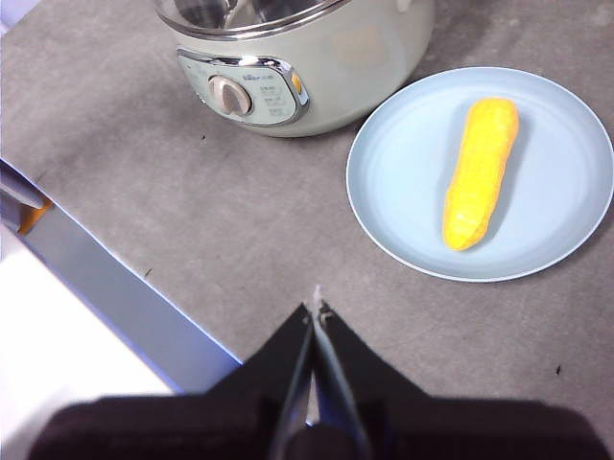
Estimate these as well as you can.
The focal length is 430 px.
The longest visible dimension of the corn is 12.7cm.
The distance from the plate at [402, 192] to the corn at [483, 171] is 6.9cm.
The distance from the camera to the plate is 37.0cm.
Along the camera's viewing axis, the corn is 32.5cm out.
